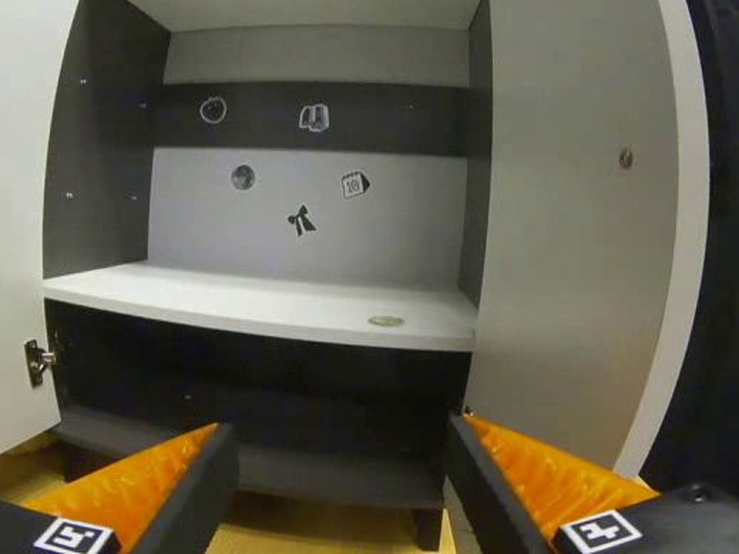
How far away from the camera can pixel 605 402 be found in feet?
0.555

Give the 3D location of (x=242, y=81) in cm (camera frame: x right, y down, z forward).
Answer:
(-19.1, -33.5, 61.0)

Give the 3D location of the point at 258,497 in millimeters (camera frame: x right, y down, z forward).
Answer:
(-179, 440, 682)

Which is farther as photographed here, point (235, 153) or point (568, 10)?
point (235, 153)

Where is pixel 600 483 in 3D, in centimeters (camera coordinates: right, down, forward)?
(6.2, 6.4, 9.8)

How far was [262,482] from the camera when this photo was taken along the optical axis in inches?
19.46

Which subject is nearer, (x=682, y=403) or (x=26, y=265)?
(x=26, y=265)

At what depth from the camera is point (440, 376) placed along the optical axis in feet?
2.324

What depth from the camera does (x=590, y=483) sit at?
0.099 m

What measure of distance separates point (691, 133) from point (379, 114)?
1.778ft

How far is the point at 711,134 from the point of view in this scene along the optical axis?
2.448 ft

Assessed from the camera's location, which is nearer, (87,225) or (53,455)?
(87,225)

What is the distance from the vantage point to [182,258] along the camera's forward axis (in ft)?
2.212

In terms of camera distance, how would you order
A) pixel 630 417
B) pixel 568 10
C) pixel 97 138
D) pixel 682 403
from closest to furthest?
pixel 630 417 < pixel 568 10 < pixel 97 138 < pixel 682 403

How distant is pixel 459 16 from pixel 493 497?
0.635m

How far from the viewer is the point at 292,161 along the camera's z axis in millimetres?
632

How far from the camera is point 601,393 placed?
0.175 meters

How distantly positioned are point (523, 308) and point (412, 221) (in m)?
0.369

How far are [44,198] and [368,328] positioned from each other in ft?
1.288

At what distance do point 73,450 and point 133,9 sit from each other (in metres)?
0.796

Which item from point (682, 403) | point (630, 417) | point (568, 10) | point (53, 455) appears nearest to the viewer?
point (630, 417)

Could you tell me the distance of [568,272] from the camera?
22.1 cm

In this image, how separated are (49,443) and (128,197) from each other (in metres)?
0.525
